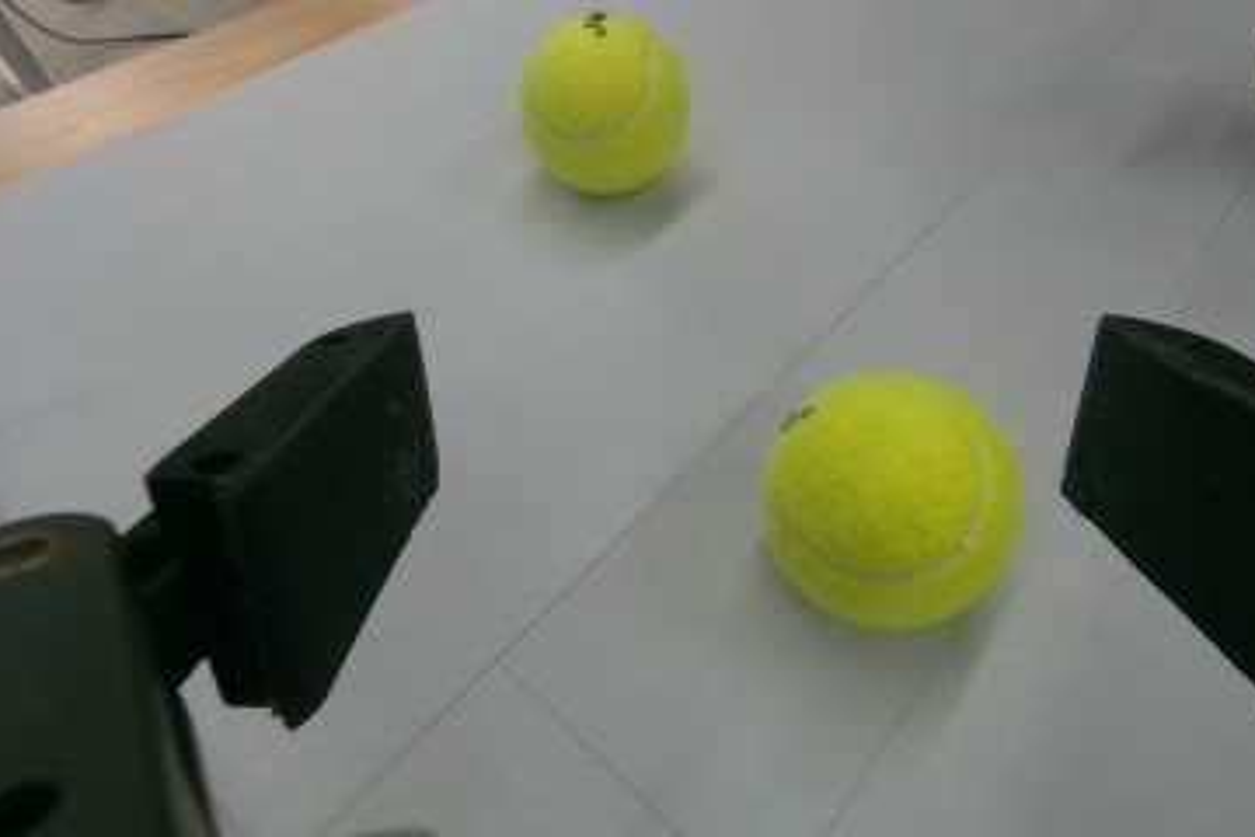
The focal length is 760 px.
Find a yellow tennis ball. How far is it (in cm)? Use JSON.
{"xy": [890, 496], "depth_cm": 17.0}
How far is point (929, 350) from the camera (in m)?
0.27
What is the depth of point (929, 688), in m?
0.20
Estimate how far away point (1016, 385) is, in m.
0.27
